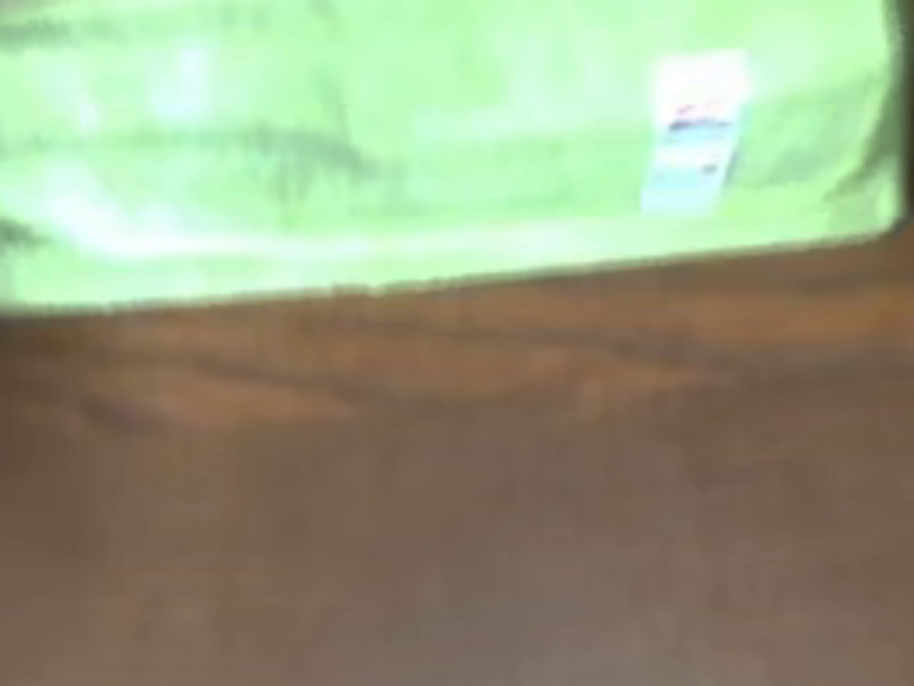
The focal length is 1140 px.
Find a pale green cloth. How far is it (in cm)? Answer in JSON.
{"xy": [323, 113], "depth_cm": 31.2}
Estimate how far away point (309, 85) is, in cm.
31.5
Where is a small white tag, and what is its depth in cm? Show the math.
Position in the image: (698, 78)
Edges: (688, 212), (704, 55)
Size in pixels = √((704 - 688)² + (212 - 55)²) = 158 px
True size ≈ 3.7 cm
Distance = focal length · true size / size in pixels = 1140 · 3.7 / 158 = 26.7 cm
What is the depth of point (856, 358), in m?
0.27
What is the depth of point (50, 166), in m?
0.34
